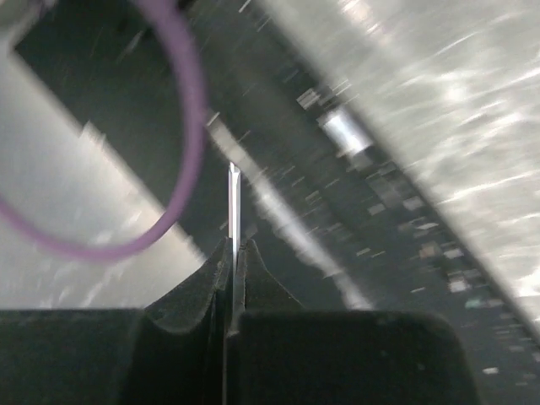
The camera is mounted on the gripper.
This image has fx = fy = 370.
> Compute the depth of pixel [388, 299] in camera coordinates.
8.6 in
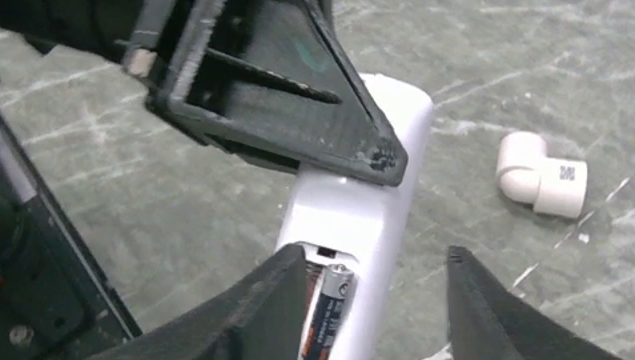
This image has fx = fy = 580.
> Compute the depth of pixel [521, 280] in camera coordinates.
14.0 in
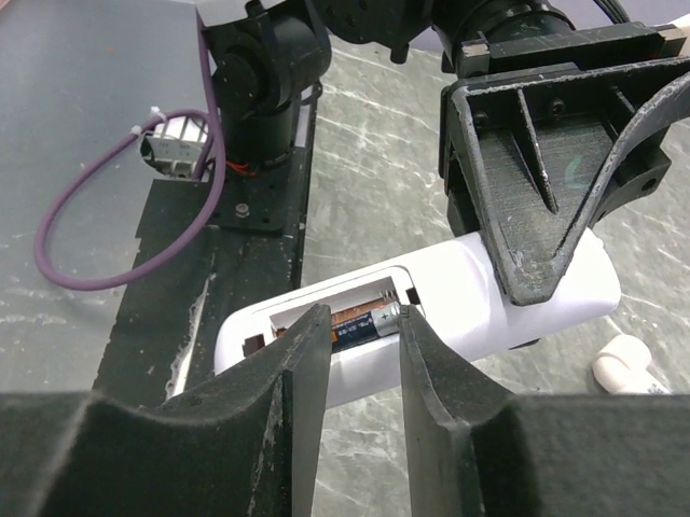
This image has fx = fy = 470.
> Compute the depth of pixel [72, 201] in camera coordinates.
15.5 in
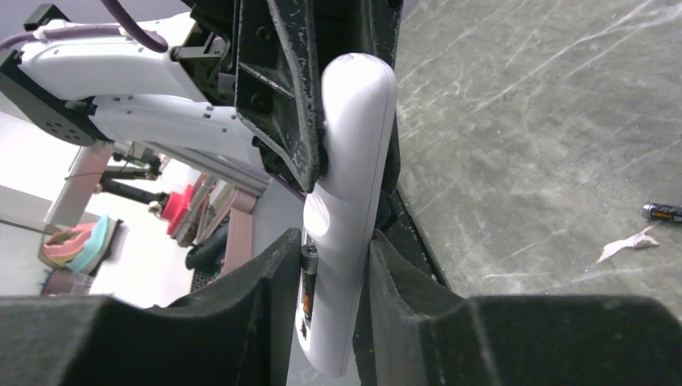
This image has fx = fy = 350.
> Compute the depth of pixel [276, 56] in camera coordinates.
6.2 in
